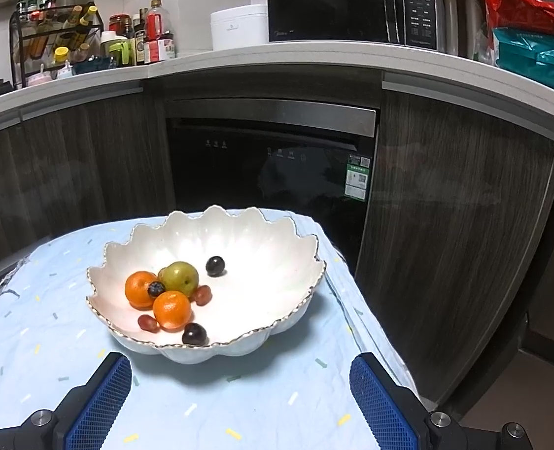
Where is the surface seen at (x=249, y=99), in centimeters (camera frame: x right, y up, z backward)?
(-5.2, 27.3, -60.8)

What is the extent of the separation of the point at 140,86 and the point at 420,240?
2.602ft

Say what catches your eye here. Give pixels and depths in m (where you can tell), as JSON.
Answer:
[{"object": "light blue cloth", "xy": [212, 422], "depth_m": 0.218}, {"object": "green fruit", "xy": [180, 276], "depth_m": 0.343}, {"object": "white scalloped bowl", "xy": [261, 249], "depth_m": 0.430}, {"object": "built-in appliance", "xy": [271, 165], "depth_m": 0.650}, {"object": "microwave", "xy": [350, 3]}]

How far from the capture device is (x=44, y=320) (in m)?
0.306

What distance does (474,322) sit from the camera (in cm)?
47.4

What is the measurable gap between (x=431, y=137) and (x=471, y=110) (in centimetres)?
8.7

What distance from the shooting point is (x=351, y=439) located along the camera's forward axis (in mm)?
201

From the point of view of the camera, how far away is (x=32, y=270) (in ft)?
1.311

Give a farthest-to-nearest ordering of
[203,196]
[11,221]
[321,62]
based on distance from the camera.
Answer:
[203,196], [11,221], [321,62]

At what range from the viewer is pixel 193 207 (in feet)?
2.858

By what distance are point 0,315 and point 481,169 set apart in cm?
77.8

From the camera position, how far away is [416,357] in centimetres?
58.2

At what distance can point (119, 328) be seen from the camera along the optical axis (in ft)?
0.871

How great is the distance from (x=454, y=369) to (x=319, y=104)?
613 millimetres

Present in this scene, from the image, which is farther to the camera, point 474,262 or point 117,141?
point 117,141

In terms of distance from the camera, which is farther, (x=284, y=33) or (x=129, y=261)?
(x=284, y=33)

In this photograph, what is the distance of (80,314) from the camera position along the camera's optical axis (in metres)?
0.327

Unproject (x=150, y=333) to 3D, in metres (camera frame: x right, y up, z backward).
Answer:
(-0.141, -0.120, -0.299)
